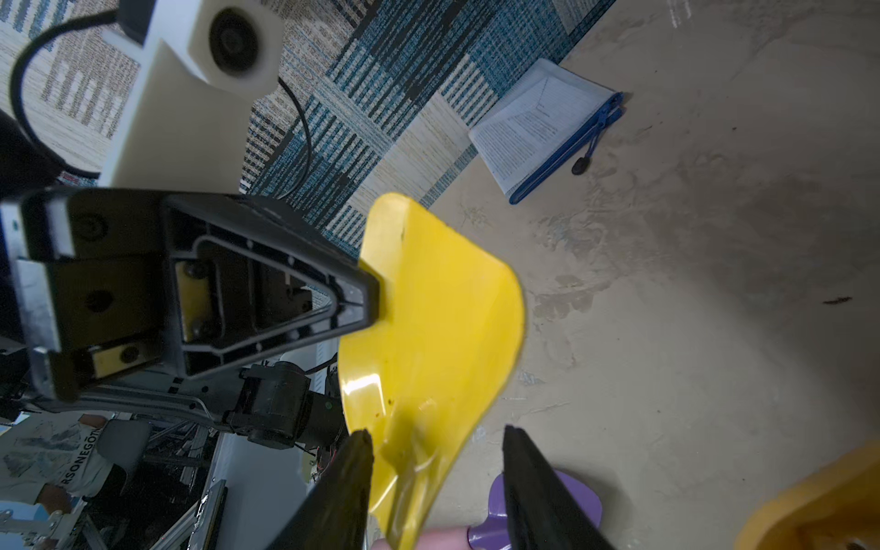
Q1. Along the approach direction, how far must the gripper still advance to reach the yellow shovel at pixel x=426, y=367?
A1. 8 mm more.

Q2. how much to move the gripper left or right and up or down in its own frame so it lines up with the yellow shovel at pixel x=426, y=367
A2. It's 3 mm to the left and 23 mm up in the gripper's frame.

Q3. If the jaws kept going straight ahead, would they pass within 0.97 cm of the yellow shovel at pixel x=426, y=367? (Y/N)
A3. N

